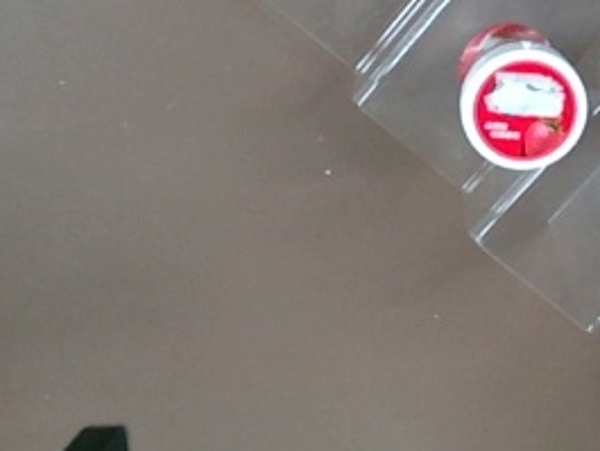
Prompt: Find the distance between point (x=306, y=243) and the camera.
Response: 0.59 m.

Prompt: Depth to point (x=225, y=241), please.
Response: 0.60 m.

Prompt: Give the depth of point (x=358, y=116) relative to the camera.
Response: 0.55 m.

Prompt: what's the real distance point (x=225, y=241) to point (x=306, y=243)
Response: 0.05 m.

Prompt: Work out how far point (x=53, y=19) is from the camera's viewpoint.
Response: 0.56 m.

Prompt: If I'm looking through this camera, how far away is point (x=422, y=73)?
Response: 0.53 m.

